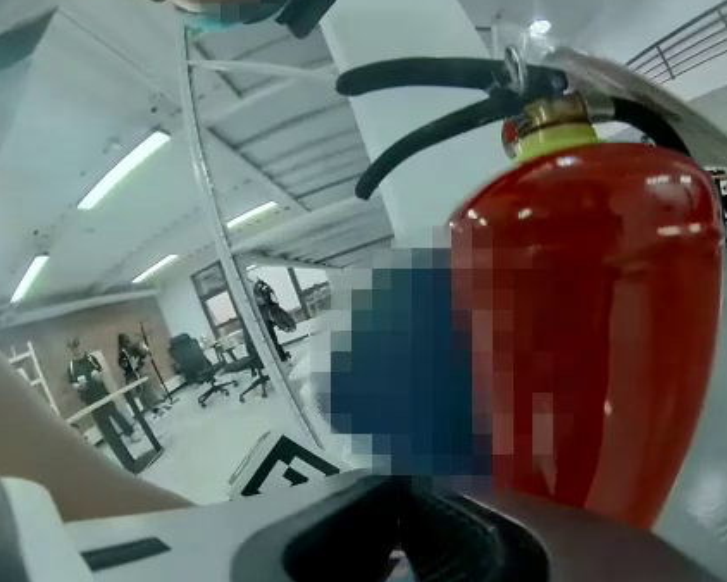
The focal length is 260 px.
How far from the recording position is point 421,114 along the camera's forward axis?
420mm

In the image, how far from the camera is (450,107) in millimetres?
405

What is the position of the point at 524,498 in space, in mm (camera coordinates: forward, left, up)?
(58, -52, -68)

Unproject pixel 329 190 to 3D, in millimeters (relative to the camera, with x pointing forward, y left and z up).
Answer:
(1679, 221, 648)

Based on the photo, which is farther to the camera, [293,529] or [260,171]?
[260,171]

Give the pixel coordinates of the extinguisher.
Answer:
[598, 341]

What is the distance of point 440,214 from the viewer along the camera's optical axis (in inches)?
17.09

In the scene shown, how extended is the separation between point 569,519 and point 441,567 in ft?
0.16

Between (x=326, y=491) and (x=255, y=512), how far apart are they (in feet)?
0.08

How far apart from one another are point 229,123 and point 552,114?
974mm

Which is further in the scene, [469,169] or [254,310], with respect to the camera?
[254,310]

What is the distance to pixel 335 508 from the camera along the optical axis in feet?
0.21

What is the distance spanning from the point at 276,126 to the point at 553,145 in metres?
1.04

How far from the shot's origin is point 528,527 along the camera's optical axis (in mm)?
44

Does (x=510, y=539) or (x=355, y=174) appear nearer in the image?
(x=510, y=539)

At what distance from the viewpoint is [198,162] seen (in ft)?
2.24

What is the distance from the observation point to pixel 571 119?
7.9cm

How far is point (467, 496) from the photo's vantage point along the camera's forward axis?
0.214ft
